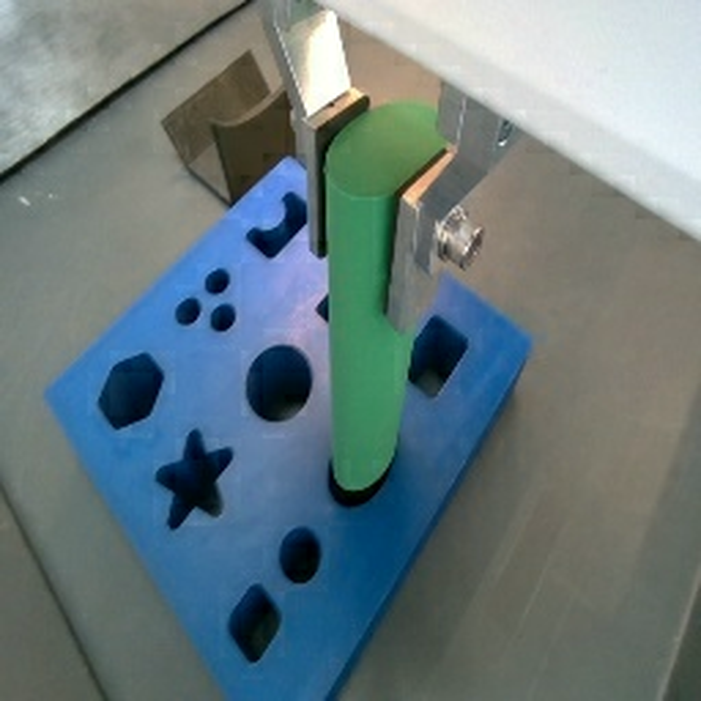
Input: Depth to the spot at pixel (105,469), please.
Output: 25.5 centimeters
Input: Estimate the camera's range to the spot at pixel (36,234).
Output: 42.0 centimeters
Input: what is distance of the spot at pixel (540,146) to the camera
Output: 42.7 centimeters
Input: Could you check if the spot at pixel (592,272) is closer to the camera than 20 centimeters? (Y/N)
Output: N
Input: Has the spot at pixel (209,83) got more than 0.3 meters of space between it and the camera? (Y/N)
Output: Y
